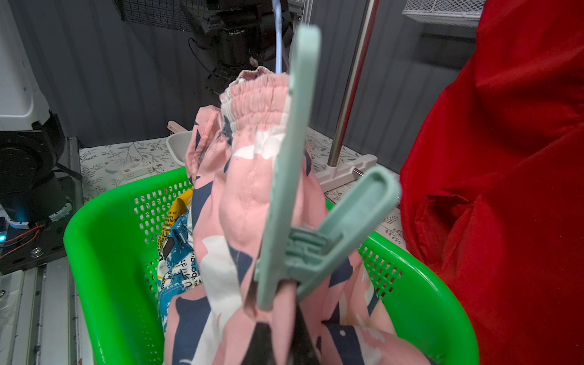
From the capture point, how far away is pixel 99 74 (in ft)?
1.636

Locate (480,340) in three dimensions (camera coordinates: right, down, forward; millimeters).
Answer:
(184, 144, 215)

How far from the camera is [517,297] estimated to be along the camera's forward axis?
0.206 meters

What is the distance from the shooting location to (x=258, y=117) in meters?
0.114

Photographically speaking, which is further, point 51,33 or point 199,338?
point 51,33

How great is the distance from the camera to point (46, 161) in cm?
27.1

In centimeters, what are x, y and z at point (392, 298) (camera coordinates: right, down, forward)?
(11.7, 12.7, 25.2)

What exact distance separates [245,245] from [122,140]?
70.5cm

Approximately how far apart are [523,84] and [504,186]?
108 millimetres

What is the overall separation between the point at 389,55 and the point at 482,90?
1.286 ft

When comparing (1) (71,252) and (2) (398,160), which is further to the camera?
(2) (398,160)

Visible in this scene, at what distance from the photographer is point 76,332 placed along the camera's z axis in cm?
21.9

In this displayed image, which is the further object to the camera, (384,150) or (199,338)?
(384,150)

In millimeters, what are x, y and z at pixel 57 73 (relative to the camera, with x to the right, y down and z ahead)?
(-537, -232, 454)

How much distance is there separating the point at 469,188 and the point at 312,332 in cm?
28.7

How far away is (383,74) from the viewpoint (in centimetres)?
64.3

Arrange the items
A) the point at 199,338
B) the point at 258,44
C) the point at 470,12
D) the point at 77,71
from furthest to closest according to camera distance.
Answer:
the point at 77,71, the point at 470,12, the point at 258,44, the point at 199,338

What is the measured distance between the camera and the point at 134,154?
0.497 metres

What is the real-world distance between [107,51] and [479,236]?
79.2 centimetres

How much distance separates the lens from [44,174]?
10.97 inches

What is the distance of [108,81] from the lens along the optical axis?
0.516 meters

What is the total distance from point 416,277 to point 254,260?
22.1 centimetres

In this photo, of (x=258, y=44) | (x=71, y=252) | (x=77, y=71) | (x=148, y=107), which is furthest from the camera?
(x=148, y=107)
